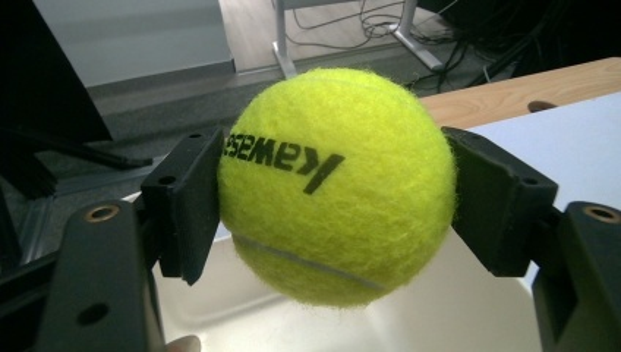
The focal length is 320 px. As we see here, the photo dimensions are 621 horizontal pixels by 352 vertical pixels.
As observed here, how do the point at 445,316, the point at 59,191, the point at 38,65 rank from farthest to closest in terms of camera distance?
the point at 59,191, the point at 38,65, the point at 445,316

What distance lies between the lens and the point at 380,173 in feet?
0.25

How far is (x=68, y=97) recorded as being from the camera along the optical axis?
1.00 m

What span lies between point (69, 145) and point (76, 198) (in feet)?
0.68

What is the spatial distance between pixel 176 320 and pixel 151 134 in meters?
1.32

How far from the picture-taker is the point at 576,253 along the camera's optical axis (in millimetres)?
62

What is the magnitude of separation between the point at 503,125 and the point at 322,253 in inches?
16.88

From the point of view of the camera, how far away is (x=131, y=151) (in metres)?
1.32

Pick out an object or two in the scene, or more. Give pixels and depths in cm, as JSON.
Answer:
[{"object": "ball", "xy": [337, 182], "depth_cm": 7.6}]

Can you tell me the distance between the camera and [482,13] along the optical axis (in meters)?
1.65

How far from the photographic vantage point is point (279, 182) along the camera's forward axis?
0.08m

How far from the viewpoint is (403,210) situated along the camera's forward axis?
0.08 meters

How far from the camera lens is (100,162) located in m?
1.17

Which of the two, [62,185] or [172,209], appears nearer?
[172,209]

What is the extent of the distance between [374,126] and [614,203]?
0.41 metres

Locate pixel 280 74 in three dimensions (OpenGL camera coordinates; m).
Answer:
(-0.160, 0.546, -1.698)

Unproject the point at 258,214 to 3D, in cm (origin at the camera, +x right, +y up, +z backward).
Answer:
(-1.4, -1.0, -8.4)

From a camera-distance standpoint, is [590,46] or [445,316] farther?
[590,46]
